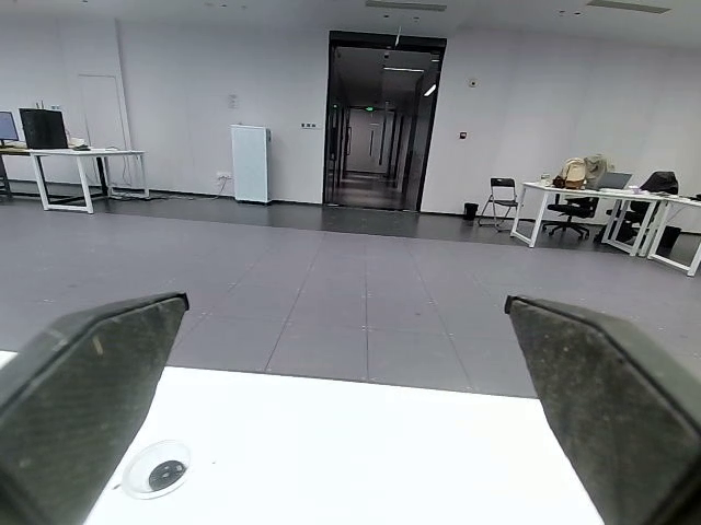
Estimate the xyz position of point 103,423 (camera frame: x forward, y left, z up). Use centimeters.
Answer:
(7.1, 5.3, -3.1)

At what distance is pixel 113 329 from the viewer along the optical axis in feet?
0.238

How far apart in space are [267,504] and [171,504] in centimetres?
8.1

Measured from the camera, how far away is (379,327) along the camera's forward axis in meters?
1.696

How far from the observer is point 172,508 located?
0.925ft

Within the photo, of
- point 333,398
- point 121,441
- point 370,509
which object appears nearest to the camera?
point 121,441

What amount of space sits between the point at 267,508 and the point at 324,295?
1.745 m

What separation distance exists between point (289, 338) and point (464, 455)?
4.156 feet

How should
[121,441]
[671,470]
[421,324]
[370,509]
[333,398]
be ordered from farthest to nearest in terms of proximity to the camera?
[421,324] > [333,398] > [370,509] > [121,441] > [671,470]

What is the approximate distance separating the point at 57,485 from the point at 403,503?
0.314 metres

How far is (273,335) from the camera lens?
157.1 cm

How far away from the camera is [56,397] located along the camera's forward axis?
0.061 metres

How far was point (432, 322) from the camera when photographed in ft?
5.841

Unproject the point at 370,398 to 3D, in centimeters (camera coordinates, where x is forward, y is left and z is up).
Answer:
(42.0, -2.8, -14.8)

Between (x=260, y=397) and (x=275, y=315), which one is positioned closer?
(x=260, y=397)

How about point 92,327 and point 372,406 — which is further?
point 372,406

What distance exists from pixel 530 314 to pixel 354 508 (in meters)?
0.292

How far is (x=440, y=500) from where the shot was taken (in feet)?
1.030

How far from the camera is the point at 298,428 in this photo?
37.0 centimetres

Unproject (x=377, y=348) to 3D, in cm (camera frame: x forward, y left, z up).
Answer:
(151.7, -13.2, -30.6)

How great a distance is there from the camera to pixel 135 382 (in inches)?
3.18
